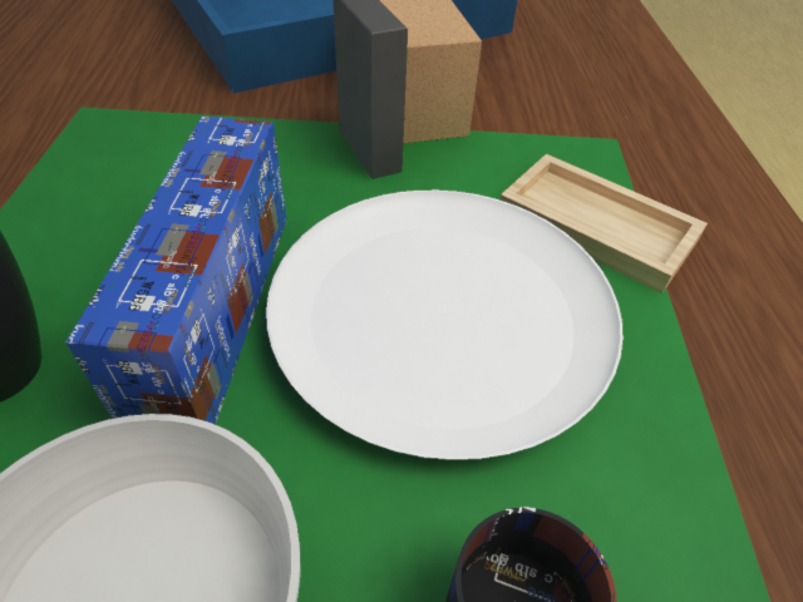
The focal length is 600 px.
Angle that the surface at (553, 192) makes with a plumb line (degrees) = 90
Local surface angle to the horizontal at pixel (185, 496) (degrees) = 0
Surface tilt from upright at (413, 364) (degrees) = 90
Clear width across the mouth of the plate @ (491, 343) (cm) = 17.7
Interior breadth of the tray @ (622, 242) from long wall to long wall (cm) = 4.4
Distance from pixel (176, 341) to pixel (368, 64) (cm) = 20.5
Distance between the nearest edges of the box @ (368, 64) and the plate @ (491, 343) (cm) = 3.7
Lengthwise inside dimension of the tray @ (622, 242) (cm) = 9.6
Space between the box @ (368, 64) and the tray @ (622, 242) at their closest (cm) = 7.2
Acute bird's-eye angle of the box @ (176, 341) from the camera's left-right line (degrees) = 84
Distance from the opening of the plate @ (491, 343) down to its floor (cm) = 1.2
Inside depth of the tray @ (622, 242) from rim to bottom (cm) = 0.8
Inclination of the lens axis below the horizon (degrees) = 48
